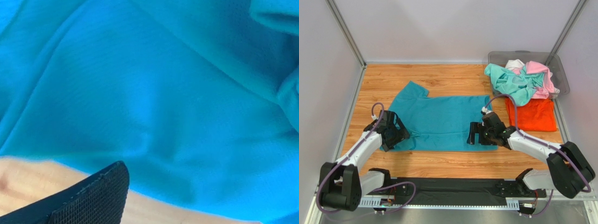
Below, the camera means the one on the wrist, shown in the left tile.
Query: 12 inches: is pixel x=272, y=217 farther than that from the camera? Write 1 for yes and 0 for no.
Result: 0
Query: Estimate the camera's range to pixel x=154, y=182. I need it in inches. A rough figure will do. Just the number.
Result: 7
Query: What distance is there between pixel x=244, y=189 and pixel x=200, y=165? I need it in inches. A rough figure will do. Just the number.
Result: 1
Query: If I'm looking through this camera, how far away is pixel x=200, y=165? I need it in inches. A rough figure will do. Just the number.
Result: 7
